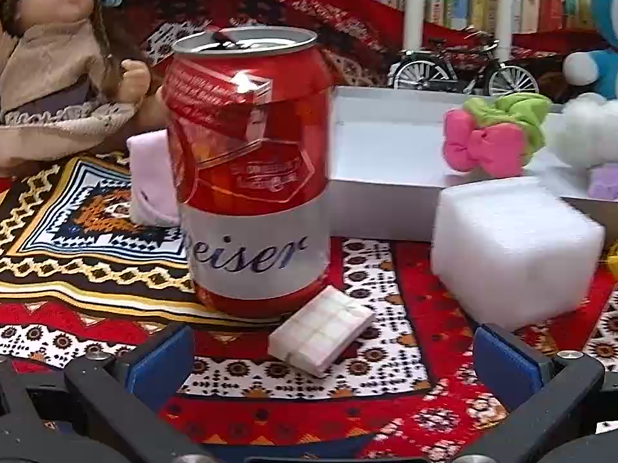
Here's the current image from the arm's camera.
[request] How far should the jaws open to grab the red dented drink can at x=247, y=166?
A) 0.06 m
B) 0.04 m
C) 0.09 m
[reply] A
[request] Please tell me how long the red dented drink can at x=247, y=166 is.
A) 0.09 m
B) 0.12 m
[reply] B
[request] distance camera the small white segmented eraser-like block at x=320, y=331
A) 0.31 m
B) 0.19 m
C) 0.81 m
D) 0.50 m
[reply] B
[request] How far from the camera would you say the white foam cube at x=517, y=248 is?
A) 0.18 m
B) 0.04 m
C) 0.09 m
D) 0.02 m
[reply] A
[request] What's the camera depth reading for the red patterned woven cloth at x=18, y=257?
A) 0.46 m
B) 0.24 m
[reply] B
